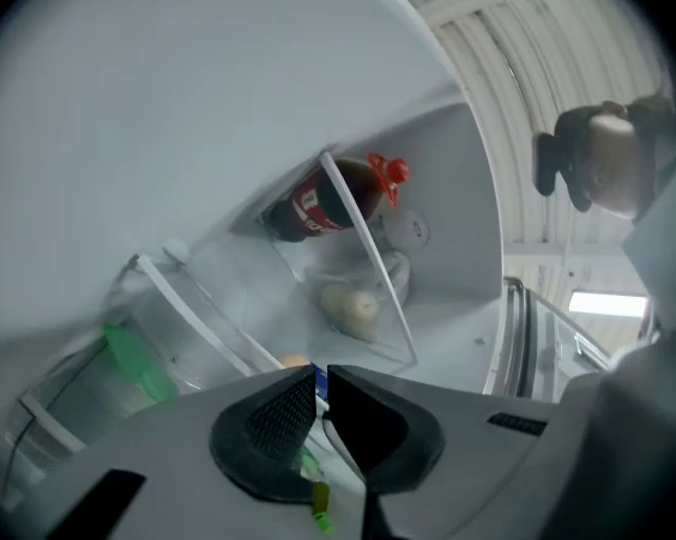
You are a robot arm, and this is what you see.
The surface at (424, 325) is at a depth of 410 millimetres.
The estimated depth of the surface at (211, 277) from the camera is 329 millimetres.
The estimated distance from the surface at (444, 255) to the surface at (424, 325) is 173 millimetres.
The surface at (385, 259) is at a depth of 446 millimetres.
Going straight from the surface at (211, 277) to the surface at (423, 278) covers 513 millimetres.
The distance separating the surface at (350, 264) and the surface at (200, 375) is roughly 463 millimetres.
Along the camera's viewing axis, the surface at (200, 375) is 293 millimetres out.
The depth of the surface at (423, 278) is 463 millimetres.
